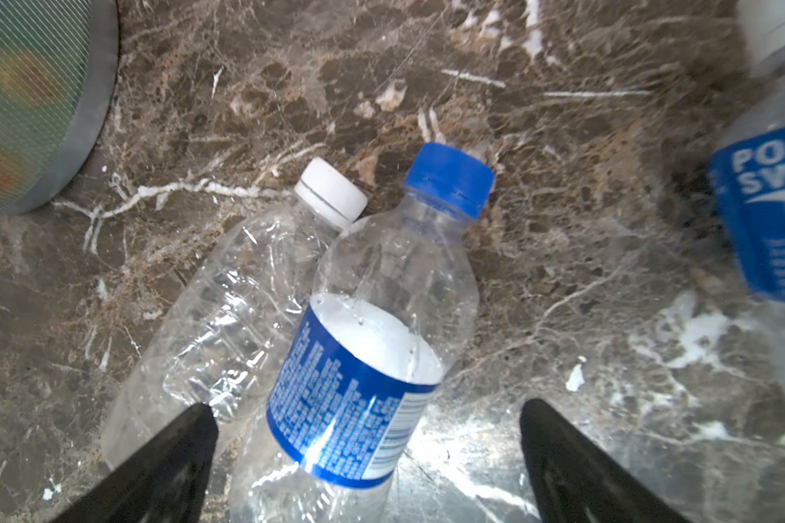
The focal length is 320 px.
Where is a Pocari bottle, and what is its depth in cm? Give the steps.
Pixel: (332, 457)
Endpoints: (302, 318), (443, 377)
Apparent size = sqrt((443 - 302)**2 + (377 - 318)**2) = 153 px
True size ~ 5.3 cm
Depth = focal length * true size / apparent size = 320 * 5.3 / 153 = 11.1 cm
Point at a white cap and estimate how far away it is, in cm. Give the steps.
Pixel: (326, 190)
Endpoints: (315, 212), (344, 176)
Apparent size = sqrt((344 - 315)**2 + (212 - 176)**2) = 46 px
True size ~ 1.9 cm
Depth = focal length * true size / apparent size = 320 * 1.9 / 46 = 13.2 cm
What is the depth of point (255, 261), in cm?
18.1
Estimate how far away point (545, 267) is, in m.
0.14
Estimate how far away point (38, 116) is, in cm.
18.4
